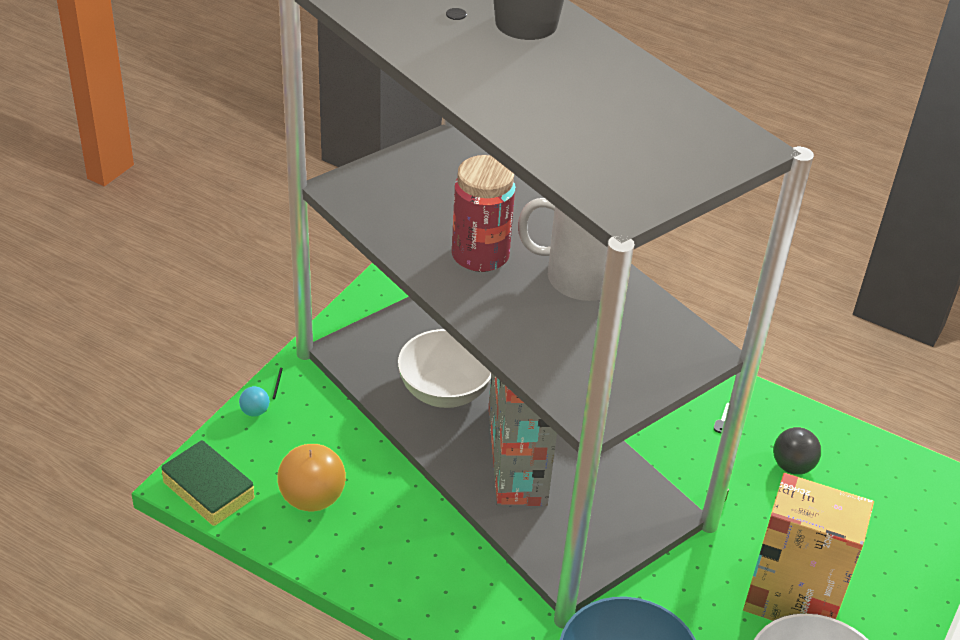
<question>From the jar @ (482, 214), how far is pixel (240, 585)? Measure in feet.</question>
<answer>3.7</answer>
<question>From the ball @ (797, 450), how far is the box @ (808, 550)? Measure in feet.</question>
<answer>0.8</answer>
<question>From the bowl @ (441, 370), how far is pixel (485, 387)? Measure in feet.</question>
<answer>0.3</answer>
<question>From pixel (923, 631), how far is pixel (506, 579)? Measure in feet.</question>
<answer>1.5</answer>
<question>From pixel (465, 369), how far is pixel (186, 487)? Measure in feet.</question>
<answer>1.2</answer>
